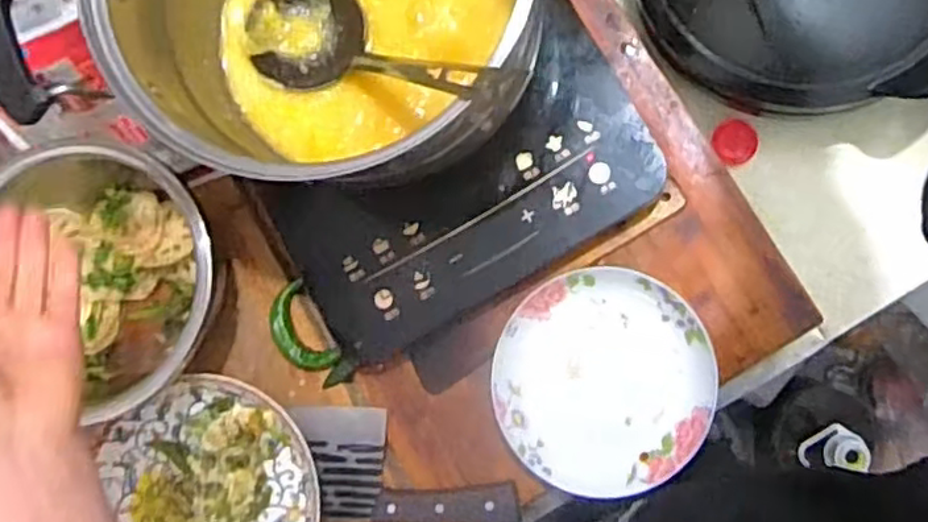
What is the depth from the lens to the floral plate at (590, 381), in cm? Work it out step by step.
Edges: (604, 265), (604, 499)
Actual span across the view ≈ 18.8 cm
Apparent span = 499 - 265 = 234 px
Focal length ≈ 800 px
Distance from the camera = focal length * actual span / apparent span = 800 * 18.8 / 234 = 64.3 cm
